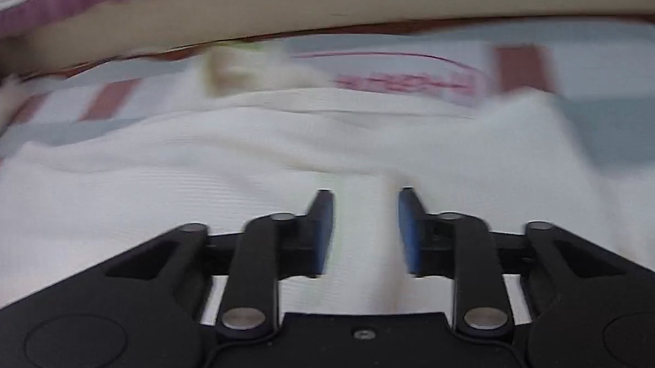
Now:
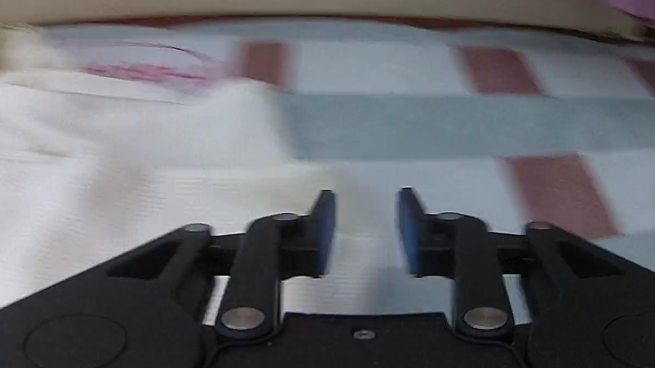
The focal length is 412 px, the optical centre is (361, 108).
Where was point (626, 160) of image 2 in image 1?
out of view
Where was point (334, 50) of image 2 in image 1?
[585, 51]
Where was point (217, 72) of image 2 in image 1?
[478, 80]
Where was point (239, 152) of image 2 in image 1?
[538, 165]
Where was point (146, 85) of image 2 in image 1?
[415, 97]
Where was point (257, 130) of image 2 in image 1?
[552, 142]
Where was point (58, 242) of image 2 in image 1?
[352, 270]
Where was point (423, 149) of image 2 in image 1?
out of view
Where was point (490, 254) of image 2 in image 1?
on the gripper
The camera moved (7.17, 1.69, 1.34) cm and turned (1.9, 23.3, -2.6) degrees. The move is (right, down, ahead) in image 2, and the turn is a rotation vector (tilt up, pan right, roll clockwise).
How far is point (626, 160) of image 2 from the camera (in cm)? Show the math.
In image 1: out of view, so can't triangulate
Estimated depth ≈ 26.2 cm
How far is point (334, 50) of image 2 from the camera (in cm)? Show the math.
In image 1: (585, 51)
Lens distortion: too large to triangulate
Estimated depth ≈ 32.6 cm
